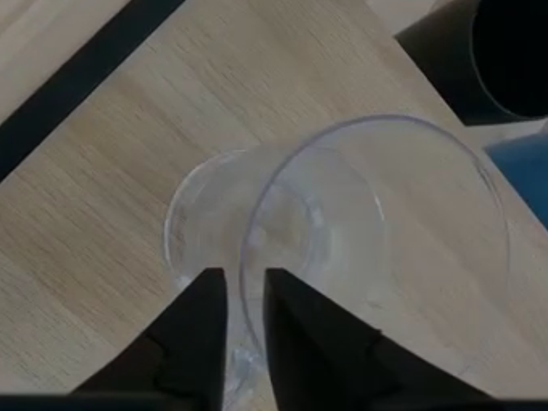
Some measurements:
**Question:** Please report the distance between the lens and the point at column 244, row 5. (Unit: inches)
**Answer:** 7.7

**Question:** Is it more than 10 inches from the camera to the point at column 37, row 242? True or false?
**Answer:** False.

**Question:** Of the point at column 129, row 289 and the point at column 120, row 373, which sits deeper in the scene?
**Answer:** point at column 129, row 289

